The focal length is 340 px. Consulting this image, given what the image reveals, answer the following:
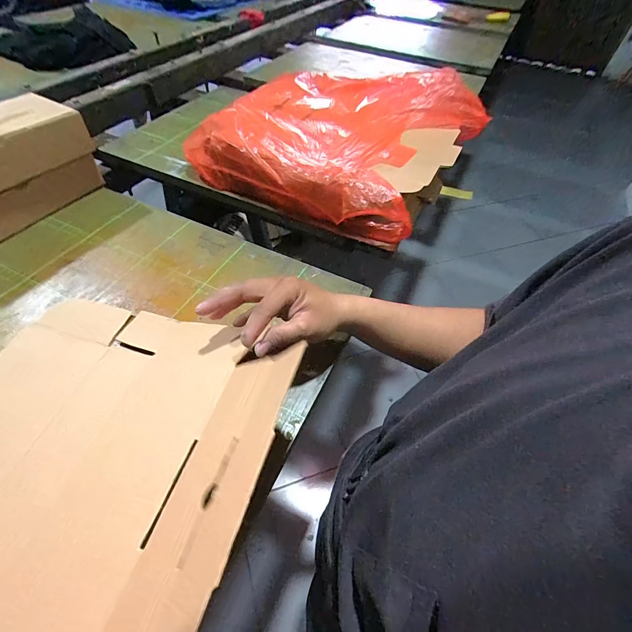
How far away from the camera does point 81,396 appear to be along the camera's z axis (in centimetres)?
34.4

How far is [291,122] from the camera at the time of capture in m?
0.602

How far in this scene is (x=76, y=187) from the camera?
0.516 meters

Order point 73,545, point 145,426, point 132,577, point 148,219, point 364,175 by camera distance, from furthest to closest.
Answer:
point 148,219, point 364,175, point 145,426, point 73,545, point 132,577

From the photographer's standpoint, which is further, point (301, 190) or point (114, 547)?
point (301, 190)

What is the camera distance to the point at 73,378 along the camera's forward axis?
35.8 cm

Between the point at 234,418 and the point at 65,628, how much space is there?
160mm

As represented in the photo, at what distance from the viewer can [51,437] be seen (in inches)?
12.47

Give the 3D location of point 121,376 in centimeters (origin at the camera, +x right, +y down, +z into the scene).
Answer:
(-20.2, 6.3, 35.2)

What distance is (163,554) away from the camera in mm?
216

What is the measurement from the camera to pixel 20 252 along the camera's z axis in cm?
46.2

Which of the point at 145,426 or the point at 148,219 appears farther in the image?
the point at 148,219

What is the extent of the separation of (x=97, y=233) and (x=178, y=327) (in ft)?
0.730

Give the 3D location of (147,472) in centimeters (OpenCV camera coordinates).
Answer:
(-13.7, 12.7, 27.5)

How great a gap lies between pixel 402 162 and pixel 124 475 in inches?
21.13

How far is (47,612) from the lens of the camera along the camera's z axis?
224 millimetres

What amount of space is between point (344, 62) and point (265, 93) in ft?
1.956

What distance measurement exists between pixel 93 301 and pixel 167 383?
0.168 metres

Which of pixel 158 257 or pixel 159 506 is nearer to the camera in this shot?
pixel 159 506

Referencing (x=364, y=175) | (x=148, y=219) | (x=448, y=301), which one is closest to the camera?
(x=364, y=175)

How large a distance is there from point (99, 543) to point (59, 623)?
0.145 ft

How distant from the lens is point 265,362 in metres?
0.290

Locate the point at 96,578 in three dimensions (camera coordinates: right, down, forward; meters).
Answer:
(-0.150, 0.180, 0.232)
